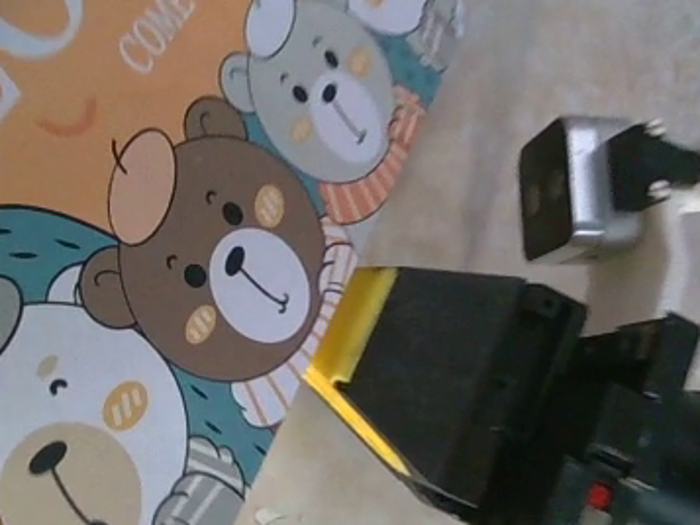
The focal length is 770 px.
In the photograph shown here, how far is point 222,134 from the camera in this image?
0.157 meters

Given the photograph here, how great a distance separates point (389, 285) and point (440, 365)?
0.024 meters

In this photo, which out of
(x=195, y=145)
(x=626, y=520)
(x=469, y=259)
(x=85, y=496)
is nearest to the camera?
(x=85, y=496)

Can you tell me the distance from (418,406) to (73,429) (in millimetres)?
93

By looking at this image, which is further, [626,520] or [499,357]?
[499,357]

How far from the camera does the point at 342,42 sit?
18.2 cm

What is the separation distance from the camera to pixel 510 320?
8.19 inches

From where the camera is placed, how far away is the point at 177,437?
145mm

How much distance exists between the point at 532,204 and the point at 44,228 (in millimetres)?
170

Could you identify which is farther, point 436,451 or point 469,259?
point 469,259

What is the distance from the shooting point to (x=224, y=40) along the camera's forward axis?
0.159 meters

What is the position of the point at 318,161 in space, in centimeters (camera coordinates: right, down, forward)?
(-0.7, -2.3, 17.4)

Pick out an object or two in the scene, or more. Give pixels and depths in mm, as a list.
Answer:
- orange rectangular tin [24, 22]: 130 mm

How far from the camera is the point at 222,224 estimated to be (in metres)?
0.155

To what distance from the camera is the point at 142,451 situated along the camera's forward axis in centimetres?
14.0

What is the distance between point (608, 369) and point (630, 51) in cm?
30.4

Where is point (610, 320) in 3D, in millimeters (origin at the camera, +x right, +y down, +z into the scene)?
(77, 17, 229)

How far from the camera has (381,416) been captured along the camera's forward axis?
0.196 m
